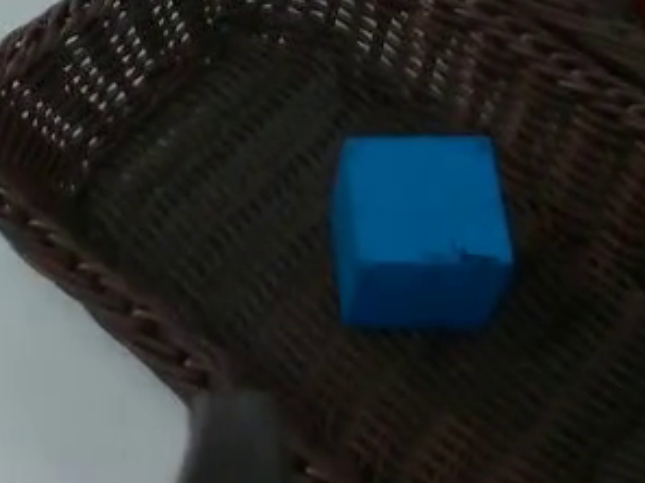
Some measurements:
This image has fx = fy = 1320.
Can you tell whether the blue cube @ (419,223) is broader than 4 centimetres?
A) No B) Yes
B
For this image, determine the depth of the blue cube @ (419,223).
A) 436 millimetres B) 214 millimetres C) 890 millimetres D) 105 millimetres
A
